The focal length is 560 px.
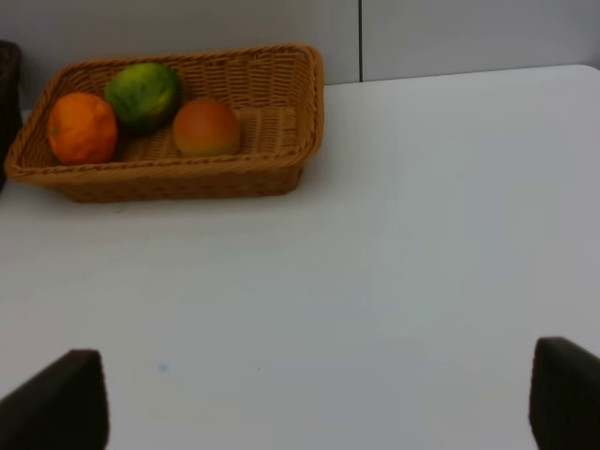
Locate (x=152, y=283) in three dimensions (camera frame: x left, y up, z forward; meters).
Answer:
(0.127, -0.048, 0.493)

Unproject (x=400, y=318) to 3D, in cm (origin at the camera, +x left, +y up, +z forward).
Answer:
(-8.1, -7.0, 44.6)

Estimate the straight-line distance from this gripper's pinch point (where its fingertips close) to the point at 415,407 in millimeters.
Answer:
299

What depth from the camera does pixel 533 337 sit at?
1.390ft

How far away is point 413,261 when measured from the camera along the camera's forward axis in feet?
1.592

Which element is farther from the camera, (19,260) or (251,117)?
(251,117)

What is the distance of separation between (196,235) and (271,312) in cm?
11.9

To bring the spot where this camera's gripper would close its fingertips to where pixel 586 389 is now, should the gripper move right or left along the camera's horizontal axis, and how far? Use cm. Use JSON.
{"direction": "right", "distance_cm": 4.5}

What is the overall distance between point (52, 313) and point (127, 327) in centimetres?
7.1

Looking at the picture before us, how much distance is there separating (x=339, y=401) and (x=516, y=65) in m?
0.482

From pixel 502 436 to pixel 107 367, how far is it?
29.0 centimetres

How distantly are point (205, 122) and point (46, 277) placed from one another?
0.670ft

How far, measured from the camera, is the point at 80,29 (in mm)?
625

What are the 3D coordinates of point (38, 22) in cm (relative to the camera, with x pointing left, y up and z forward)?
(28.1, 22.3, 61.8)

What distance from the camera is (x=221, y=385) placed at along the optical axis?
418 millimetres

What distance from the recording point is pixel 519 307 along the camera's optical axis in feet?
1.456

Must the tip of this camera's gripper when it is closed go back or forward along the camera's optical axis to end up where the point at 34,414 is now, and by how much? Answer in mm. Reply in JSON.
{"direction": "back", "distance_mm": 29}

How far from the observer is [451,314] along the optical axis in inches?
17.49

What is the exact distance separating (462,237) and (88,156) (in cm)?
35.8

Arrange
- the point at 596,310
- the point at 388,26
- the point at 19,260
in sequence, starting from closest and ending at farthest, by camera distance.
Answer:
1. the point at 596,310
2. the point at 19,260
3. the point at 388,26

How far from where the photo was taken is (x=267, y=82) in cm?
64.6

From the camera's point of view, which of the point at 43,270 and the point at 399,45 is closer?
the point at 43,270

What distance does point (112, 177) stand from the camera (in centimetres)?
49.4

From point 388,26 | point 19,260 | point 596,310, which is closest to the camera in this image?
point 596,310

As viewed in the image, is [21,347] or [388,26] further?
[388,26]

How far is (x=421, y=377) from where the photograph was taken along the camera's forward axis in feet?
1.340

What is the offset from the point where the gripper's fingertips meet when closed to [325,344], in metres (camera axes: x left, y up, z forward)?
(-0.017, -0.058, 0.315)
